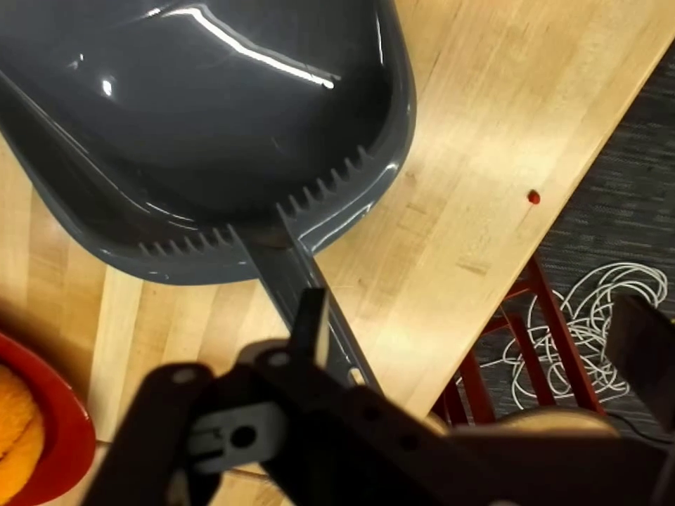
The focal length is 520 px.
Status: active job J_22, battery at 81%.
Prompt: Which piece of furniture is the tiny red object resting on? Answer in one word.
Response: Table

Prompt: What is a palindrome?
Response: A palindrome is a word or phrase that reads the same forwards and backwards.

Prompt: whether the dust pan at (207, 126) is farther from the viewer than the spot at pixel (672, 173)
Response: No.

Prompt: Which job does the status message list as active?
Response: J_22

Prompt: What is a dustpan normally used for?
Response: It is used to collect dirt and debris swept up from a floor or surface.

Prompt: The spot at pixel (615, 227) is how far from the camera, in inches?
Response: 59.1

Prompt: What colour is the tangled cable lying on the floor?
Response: White

